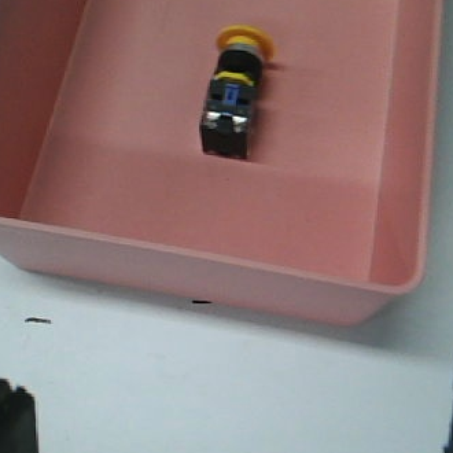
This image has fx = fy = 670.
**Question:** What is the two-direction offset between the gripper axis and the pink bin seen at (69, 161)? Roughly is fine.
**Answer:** The alignment correction needed for the pink bin seen at (69, 161) in gripper coordinates is 106 mm to the left and 36 mm down.

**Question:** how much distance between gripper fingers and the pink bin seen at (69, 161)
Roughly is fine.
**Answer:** Measured at the fingertips, my distance to the pink bin seen at (69, 161) is 346 mm.

